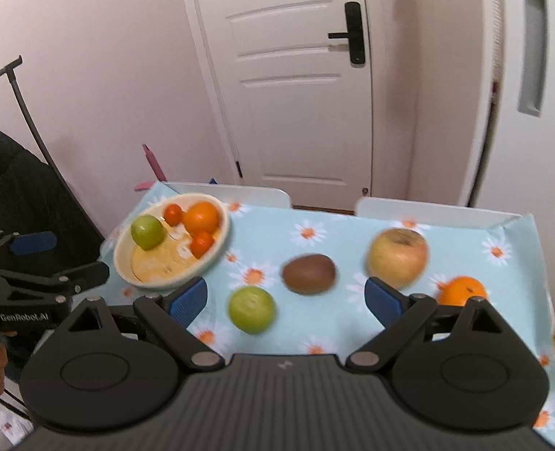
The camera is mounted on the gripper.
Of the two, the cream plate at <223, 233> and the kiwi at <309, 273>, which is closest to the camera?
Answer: kiwi
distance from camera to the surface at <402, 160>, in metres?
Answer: 1.164
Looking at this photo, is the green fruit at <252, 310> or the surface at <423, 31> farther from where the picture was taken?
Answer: surface at <423, 31>
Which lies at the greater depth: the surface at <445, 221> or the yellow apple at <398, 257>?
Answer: surface at <445, 221>
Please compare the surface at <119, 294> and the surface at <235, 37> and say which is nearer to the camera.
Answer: surface at <119, 294>
